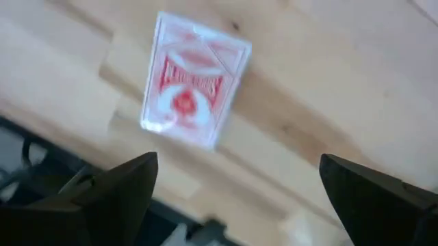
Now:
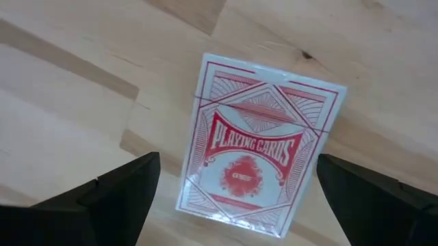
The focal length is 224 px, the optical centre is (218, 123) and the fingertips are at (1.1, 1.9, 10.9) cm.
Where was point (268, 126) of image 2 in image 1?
[201, 68]
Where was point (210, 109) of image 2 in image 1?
[163, 53]
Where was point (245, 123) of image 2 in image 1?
[186, 65]
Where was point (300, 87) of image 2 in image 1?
[220, 42]
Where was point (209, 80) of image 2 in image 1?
[162, 31]
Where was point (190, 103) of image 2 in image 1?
[149, 46]
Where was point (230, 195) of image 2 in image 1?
[176, 116]
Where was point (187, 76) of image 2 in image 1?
[150, 26]
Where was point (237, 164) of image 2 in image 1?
[181, 94]
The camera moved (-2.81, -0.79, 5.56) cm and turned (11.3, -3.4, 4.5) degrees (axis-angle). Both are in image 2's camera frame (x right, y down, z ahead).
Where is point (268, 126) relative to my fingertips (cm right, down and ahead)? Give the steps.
Match in image 1: (201, 68)
Lens distortion: small
Corrected for the turn = (201, 68) rotated by (-11.3, 3.4, -4.5) degrees = (212, 114)
Parallax in x = 212 - 268 = -56 px
Pixels from centre = 212 - 218 = -6 px
Depth = (focal length · move right - pixels from centre · move ahead) / parallax = (224 · (-2.81) - (-6) · 5.56) / (-56) = (-629.44 - (-33.36)) / (-56) = -596.08 / (-56) = 10.6 cm
Right of the camera = (x - centre x) · depth / focal length = (268 - 218) · 10.6 / 224 = 2.4 cm
Down from the camera = (y - centre y) · depth / focal length = (126 - 123) · 10.6 / 224 = 0.1 cm
From the fingertips = (right, down, depth) - fingertips = (2.4, 0.1, 10.6) - (1.1, 1.9, 10.9) = (1.3, -1.8, -0.3) cm
Between the fingers? maybe
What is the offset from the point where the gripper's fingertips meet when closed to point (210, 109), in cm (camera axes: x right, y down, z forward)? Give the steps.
Match in image 1: (163, 53)
Lens distortion: small
Corrected for the turn = (163, 53) rotated by (-11.3, 3.4, -4.5) degrees = (175, 104)
Parallax in x = 175 - 210 = -35 px
Pixels from centre = 175 - 218 = -43 px
Depth = (focal length · move right - pixels from centre · move ahead) / parallax = (224 · (-2.81) - (-43) · 5.56) / (-35) = (-629.44 - (-239.08)) / (-35) = -390.36 / (-35) = 11.2 cm
Right of the camera = (x - centre x) · depth / focal length = (210 - 218) · 11.2 / 224 = -0.4 cm
Down from the camera = (y - centre y) · depth / focal length = (109 - 123) · 11.2 / 224 = -0.7 cm
From the fingertips = (right, down, depth) - fingertips = (-0.4, -0.7, 11.2) - (1.1, 1.9, 10.9) = (-1.5, -2.6, 0.3) cm
Between the fingers? no
